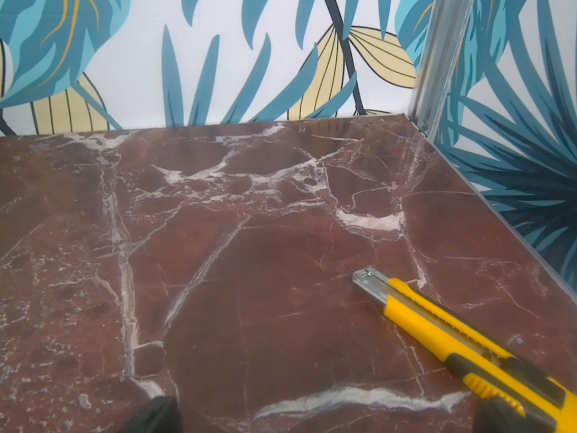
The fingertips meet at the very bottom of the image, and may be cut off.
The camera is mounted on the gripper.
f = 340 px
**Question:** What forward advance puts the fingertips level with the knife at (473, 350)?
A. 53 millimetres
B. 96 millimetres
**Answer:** B. 96 millimetres

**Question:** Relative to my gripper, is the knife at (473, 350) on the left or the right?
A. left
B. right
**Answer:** B. right

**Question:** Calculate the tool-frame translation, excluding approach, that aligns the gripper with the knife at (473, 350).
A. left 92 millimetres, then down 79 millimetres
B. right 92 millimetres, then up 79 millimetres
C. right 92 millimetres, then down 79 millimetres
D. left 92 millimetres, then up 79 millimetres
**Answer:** C. right 92 millimetres, then down 79 millimetres

